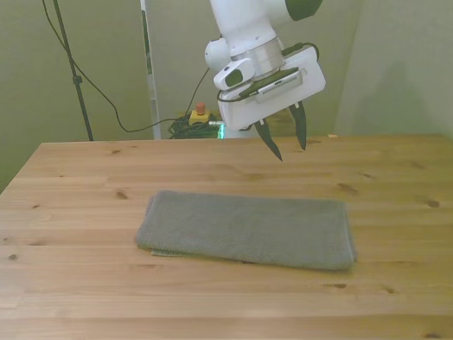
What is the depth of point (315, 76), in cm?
61.3
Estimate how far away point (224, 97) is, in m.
0.60
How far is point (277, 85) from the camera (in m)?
0.61
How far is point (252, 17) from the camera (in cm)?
54.4
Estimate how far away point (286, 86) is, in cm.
61.1
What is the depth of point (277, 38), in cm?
57.6
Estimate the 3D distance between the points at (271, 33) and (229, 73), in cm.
9.3
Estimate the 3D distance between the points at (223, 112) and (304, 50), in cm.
18.2
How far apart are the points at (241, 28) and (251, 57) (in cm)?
4.8
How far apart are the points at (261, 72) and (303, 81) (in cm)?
9.2
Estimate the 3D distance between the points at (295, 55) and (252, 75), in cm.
10.0
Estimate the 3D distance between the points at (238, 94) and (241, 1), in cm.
14.7
